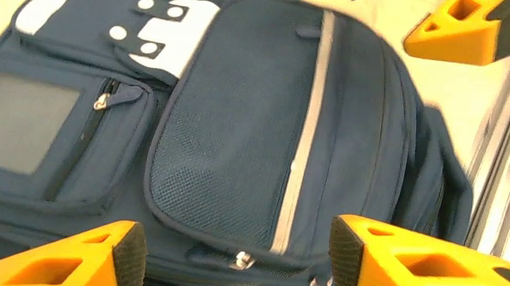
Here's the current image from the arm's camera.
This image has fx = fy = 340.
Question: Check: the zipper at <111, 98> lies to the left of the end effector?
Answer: Yes

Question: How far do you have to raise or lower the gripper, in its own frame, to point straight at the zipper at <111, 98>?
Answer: Down 3.7 cm

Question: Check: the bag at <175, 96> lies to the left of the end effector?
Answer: Yes

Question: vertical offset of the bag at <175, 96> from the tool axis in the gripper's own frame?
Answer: Down 3.5 cm

